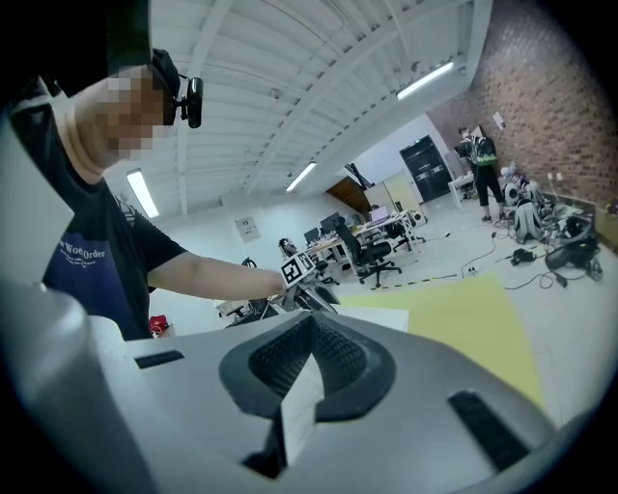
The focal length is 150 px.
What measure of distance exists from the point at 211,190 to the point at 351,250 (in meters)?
3.235

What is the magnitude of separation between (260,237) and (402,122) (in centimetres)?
448.6

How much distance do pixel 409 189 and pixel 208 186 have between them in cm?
612.0

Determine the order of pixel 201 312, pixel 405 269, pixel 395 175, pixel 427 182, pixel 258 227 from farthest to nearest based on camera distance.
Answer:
pixel 427 182 > pixel 395 175 > pixel 258 227 > pixel 201 312 > pixel 405 269

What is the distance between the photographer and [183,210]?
252.8cm

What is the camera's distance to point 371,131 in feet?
9.549

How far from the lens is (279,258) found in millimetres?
3800

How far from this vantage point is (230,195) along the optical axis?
3412 mm

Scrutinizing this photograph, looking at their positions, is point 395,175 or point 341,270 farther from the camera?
point 395,175

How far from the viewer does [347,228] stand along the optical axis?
7.329ft

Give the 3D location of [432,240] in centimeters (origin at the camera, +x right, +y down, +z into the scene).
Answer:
(225.1, -3.7, 225.4)

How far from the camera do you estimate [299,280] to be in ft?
1.175

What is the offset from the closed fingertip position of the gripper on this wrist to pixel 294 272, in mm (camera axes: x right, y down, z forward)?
(-33, 23, 260)

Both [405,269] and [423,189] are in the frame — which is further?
[423,189]

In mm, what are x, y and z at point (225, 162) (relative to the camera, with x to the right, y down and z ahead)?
(-1574, -1485, 2281)

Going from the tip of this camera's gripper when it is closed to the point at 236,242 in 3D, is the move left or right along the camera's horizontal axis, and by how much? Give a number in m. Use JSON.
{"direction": "left", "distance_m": 1.752}

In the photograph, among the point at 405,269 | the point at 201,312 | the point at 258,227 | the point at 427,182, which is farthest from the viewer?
the point at 427,182

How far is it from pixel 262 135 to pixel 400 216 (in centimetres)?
256.7

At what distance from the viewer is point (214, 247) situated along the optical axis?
292.4 centimetres

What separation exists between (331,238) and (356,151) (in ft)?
8.230

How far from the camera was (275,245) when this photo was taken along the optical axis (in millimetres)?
3831

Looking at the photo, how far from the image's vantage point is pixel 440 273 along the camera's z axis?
137.9 centimetres

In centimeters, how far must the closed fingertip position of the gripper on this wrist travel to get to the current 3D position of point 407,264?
244.5

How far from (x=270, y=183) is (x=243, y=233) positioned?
1697mm

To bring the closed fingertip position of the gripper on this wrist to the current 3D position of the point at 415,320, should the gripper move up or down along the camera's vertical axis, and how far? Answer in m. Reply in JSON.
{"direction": "down", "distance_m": 0.145}

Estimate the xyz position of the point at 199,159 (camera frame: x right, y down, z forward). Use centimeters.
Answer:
(-180.7, -135.2, 184.5)

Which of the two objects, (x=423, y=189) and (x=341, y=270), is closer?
(x=341, y=270)
